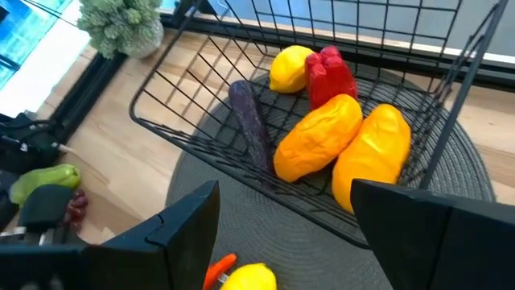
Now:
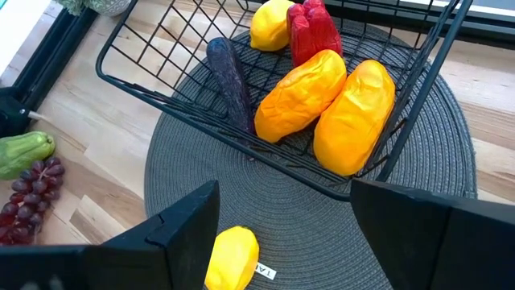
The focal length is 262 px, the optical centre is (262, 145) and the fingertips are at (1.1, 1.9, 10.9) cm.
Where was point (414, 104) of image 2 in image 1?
[434, 151]
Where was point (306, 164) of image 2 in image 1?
[325, 206]
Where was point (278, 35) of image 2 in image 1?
[297, 79]
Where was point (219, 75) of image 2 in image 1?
[240, 116]
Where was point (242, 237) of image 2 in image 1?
[261, 276]
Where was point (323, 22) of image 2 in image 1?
[339, 69]
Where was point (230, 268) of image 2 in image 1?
out of view
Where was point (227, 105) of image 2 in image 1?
[247, 144]
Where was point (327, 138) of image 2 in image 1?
[345, 178]
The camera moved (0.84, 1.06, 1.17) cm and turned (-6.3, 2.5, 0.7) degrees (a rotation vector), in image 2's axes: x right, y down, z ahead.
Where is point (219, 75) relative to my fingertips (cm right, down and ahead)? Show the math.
In image 1: (240, 116)
Lens distortion: small, but the parallax is too slight for a reliable depth
Depth ≈ 31.5 cm
Right of the camera = (x - centre x) * depth / focal length = (219 - 262) * 31.5 / 262 = -5.2 cm
Down from the camera = (y - centre y) * depth / focal length = (75 - 145) * 31.5 / 262 = -8.4 cm
From the fingertips = (right, down, depth) - fingertips = (-5.2, -8.4, 31.5) - (1.1, 1.9, 10.9) = (-6.3, -10.3, 20.6) cm
Is that point where the fingertips would close? no
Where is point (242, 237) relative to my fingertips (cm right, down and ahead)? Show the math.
In image 1: (261, 276)
Lens distortion: small
Corrected for the turn = (261, 276) rotated by (6.3, -2.5, -0.7) degrees = (251, 242)
Parallax in x = 251 - 242 = 9 px, too small to triangulate
Depth ≈ 25.5 cm
Right of the camera = (x - centre x) * depth / focal length = (242 - 262) * 25.5 / 262 = -1.9 cm
Down from the camera = (y - centre y) * depth / focal length = (237 - 145) * 25.5 / 262 = 9.0 cm
From the fingertips = (right, down, depth) - fingertips = (-1.9, 9.0, 25.5) - (1.1, 1.9, 10.9) = (-3.0, 7.1, 14.6) cm
Is that point where the fingertips would close? no
